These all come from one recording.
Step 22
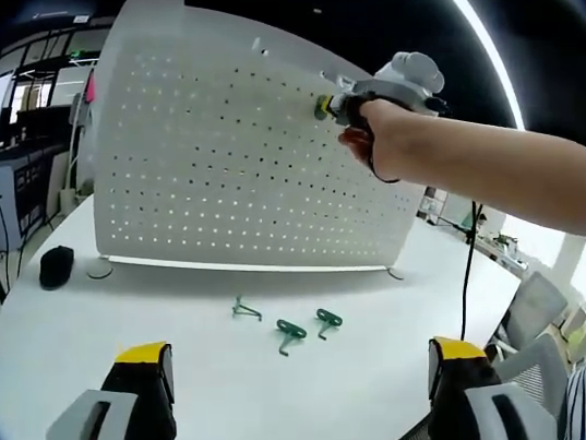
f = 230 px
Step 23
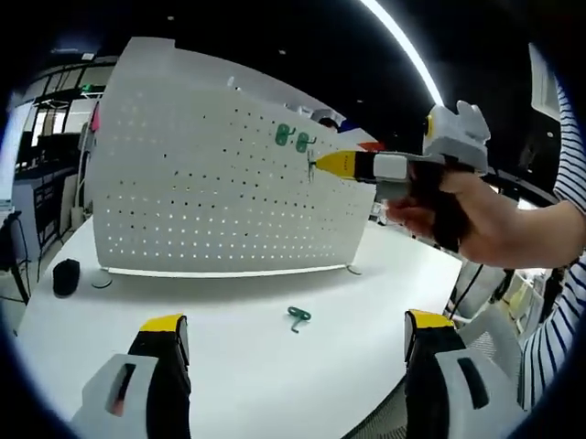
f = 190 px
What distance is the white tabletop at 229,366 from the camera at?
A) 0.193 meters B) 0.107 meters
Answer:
A) 0.193 meters
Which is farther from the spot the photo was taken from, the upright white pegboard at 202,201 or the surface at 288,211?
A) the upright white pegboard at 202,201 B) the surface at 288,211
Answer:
B) the surface at 288,211
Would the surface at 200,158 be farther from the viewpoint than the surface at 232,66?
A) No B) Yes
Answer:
A) No
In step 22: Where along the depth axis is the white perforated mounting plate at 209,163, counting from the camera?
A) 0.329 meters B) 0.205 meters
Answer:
A) 0.329 meters
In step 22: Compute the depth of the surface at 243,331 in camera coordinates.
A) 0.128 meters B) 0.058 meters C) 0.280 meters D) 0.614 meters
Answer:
C) 0.280 meters
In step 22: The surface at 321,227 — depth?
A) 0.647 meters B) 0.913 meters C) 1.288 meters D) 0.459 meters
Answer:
D) 0.459 meters
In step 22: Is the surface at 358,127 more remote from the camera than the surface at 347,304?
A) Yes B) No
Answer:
B) No
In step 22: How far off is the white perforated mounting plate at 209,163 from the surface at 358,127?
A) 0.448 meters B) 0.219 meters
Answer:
B) 0.219 meters
